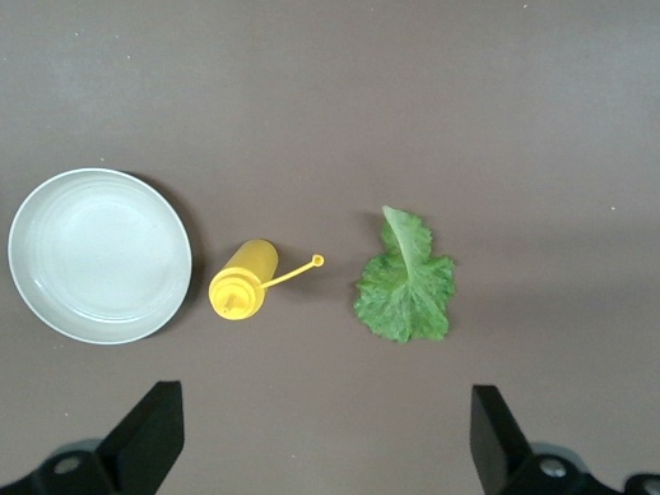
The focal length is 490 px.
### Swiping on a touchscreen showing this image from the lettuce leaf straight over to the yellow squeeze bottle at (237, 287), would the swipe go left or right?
Left

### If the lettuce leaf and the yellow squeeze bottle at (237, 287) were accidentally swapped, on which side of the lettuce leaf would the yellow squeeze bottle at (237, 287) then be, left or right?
Right

